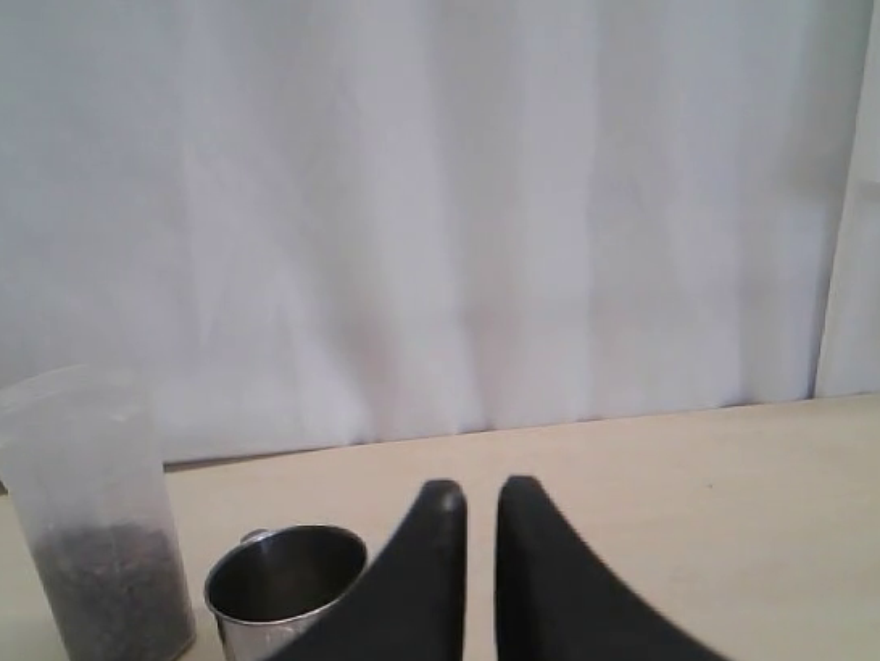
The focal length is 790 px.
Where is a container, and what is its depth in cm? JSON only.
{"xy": [65, 434], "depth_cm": 40.4}
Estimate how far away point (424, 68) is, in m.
0.622
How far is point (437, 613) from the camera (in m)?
0.078
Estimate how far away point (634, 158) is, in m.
0.655
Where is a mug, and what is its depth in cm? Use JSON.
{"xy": [281, 579], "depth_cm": 44.7}
